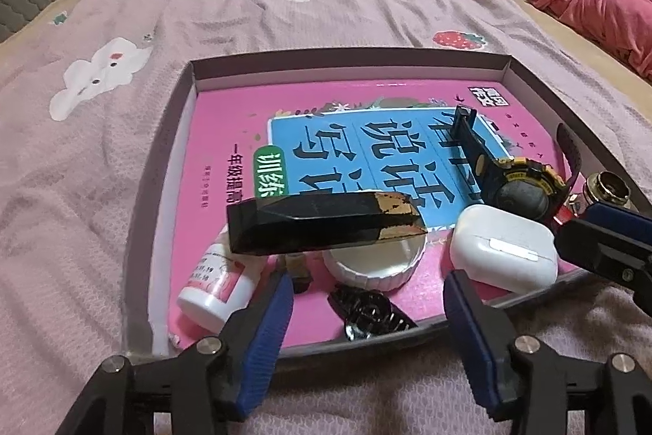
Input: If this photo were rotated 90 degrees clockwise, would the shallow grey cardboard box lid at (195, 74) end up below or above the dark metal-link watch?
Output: above
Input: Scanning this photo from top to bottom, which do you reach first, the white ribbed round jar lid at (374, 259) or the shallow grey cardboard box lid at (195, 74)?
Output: the shallow grey cardboard box lid
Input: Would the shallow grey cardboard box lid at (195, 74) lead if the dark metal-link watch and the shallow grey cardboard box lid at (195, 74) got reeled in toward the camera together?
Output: no
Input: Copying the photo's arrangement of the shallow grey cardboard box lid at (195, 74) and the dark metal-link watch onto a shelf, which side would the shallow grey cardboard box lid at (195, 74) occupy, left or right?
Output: left
